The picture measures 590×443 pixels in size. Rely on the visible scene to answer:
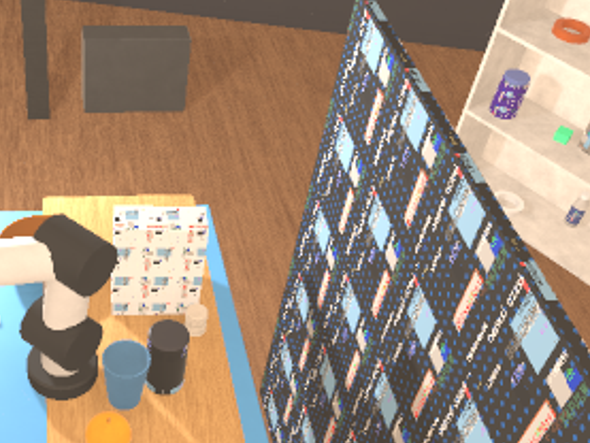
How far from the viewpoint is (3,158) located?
109.55 inches

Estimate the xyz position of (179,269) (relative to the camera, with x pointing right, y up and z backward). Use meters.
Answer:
(-0.197, -0.081, -1.418)

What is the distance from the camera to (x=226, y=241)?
2.666m

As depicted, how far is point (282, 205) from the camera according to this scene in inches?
112.02

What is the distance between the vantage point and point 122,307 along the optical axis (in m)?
1.457

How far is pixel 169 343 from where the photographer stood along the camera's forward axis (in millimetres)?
1285

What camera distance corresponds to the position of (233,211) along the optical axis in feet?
9.117

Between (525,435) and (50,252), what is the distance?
0.671 m

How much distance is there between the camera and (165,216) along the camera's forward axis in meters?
1.377

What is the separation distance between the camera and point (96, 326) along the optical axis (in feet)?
4.177

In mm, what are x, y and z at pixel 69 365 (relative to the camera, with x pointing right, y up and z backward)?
(-347, -220, -1253)

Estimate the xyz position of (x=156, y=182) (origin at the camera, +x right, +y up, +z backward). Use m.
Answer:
(-0.470, 0.135, -2.826)

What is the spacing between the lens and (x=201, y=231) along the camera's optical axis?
136.7cm
